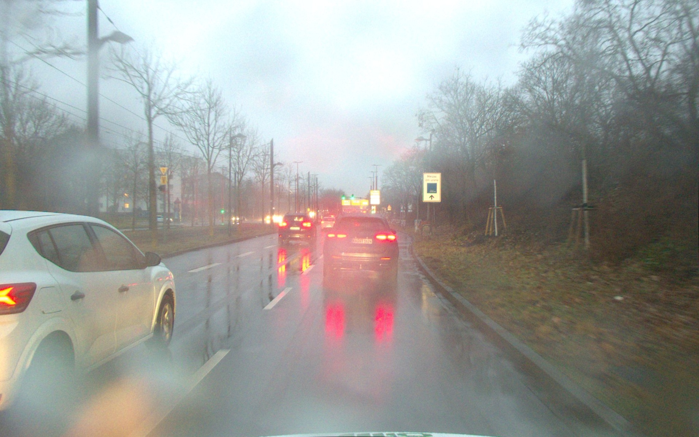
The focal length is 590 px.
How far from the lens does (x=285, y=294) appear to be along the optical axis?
38.2 ft

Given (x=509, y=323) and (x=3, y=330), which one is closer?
(x=3, y=330)

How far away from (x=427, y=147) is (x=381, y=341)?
23970 mm

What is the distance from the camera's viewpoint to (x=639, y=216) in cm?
1259

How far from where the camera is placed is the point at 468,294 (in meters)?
11.2

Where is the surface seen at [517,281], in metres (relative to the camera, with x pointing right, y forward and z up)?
(3.60, 13.03, -1.41)

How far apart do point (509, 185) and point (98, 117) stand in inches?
923

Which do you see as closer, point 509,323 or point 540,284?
point 509,323

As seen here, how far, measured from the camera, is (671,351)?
20.7ft

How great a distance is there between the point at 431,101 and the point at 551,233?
65.7 ft

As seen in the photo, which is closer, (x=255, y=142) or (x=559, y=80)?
(x=559, y=80)

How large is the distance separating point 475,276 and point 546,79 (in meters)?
5.42

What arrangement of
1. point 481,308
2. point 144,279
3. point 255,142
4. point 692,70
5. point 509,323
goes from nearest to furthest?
point 144,279 < point 509,323 < point 481,308 < point 692,70 < point 255,142

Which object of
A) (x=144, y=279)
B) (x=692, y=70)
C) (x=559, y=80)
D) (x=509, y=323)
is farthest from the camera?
(x=559, y=80)

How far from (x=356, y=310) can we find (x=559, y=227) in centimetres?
719

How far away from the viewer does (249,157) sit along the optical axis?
1613 inches

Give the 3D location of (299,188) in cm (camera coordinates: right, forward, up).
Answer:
(-129, 1359, 58)

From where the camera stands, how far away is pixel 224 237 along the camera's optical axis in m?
34.4

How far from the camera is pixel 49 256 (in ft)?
13.6

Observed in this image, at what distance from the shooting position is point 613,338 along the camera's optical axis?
6.88 meters

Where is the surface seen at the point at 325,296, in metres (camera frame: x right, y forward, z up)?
(-0.69, 13.57, -1.80)

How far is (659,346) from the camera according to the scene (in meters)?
6.66

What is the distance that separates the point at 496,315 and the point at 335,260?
5504 millimetres
